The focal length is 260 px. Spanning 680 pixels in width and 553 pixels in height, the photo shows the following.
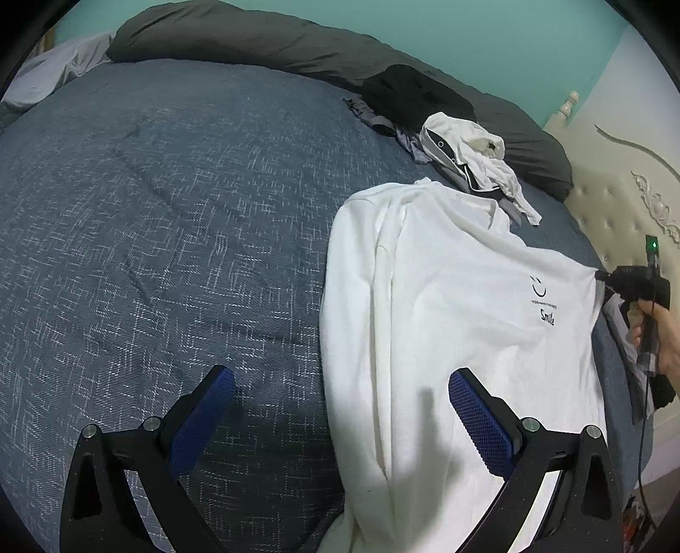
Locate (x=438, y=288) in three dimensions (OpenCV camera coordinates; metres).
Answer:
(0.080, -0.001, 0.204)

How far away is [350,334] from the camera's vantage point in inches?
6.12

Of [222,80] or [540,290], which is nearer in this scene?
[540,290]

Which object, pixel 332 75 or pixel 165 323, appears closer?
pixel 165 323

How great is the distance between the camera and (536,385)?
0.20 m

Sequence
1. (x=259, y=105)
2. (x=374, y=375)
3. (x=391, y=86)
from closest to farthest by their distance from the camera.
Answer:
(x=374, y=375)
(x=259, y=105)
(x=391, y=86)

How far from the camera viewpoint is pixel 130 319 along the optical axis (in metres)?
0.12

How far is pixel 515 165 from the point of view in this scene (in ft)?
2.25

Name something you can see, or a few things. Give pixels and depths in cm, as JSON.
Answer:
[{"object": "spread white sweatshirt", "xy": [446, 340], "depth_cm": 17.1}, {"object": "blue-grey woven cover", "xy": [170, 238], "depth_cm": 15.6}]

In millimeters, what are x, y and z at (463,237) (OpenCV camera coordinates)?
(144, -61, 277)

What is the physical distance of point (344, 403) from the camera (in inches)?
5.15

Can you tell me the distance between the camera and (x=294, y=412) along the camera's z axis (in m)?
0.14

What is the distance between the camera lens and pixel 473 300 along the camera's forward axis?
220 mm

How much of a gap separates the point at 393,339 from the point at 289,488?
11.1 cm

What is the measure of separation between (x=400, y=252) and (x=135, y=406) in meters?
0.22

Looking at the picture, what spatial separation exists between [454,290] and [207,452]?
8.62 inches

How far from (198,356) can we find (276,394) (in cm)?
5.0

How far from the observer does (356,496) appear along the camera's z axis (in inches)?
4.03
